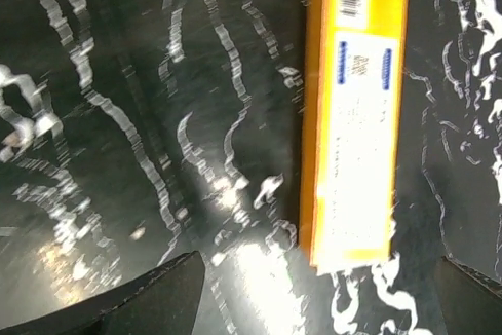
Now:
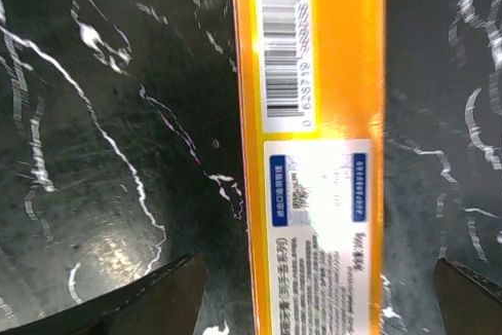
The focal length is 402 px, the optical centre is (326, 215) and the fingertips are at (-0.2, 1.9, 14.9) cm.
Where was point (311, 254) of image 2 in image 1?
[355, 107]
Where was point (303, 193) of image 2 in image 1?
[354, 67]
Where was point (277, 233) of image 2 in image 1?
[337, 89]
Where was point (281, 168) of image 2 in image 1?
[343, 48]
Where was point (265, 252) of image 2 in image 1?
[330, 99]
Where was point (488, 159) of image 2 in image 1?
[455, 90]
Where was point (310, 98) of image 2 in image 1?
[363, 9]
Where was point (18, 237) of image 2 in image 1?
[151, 90]
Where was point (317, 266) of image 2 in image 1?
[358, 116]
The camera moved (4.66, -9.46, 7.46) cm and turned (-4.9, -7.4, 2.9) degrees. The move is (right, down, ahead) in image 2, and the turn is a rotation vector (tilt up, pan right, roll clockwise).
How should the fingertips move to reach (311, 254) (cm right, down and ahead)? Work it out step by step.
Match in image 1: (355, 107)
Lens distortion: small
With the camera's turn undone = (355, 107) rotated by (4.9, 7.4, -2.9) degrees = (403, 64)
Parallax in y = 64 − 254 = -190 px
Pixels from centre = 64 − 215 = -151 px
Depth = (focal length × move down − pixels from centre × move ahead) ÷ parallax = (402 × (-9.46) − (-151) × 7.46) ÷ (-190) = (-3802.92 − (-1126.46)) ÷ (-190) = -2676.46 ÷ (-190) = 14.1 cm
Right of the camera = (x − centre x) × depth ÷ focal length = (311 − 326) × 14.1 ÷ 402 = -0.5 cm
Down from the camera = (y − centre y) × depth ÷ focal length = (254 − 215) × 14.1 ÷ 402 = 1.4 cm
From the fingertips = (right, down, depth) − fingertips = (-0.5, 1.4, 14.1) − (-0.2, 1.9, 14.9) = (-0.3, -0.5, -0.8) cm
Would closing now pinch that exact spot? yes
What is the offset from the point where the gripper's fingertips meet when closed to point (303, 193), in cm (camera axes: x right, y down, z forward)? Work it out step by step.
Match in image 1: (354, 67)
Lens distortion: small
With the camera's turn undone = (354, 67) rotated by (4.9, 7.4, -2.9) degrees = (400, 21)
Parallax in y = 21 − 193 = -172 px
Pixels from centre = 21 − 215 = -194 px
Depth = (focal length × move down − pixels from centre × move ahead) ÷ parallax = (402 × (-9.46) − (-194) × 7.46) ÷ (-172) = (-3802.92 − (-1447.24)) ÷ (-172) = -2355.68 ÷ (-172) = 13.7 cm
Right of the camera = (x − centre x) × depth ÷ focal length = (303 − 326) × 13.7 ÷ 402 = -0.8 cm
Down from the camera = (y − centre y) × depth ÷ focal length = (193 − 215) × 13.7 ÷ 402 = -0.7 cm
From the fingertips = (right, down, depth) − fingertips = (-0.8, -0.7, 13.7) − (-0.2, 1.9, 14.9) = (-0.6, -2.6, -1.2) cm
Would closing now pinch that exact spot? no
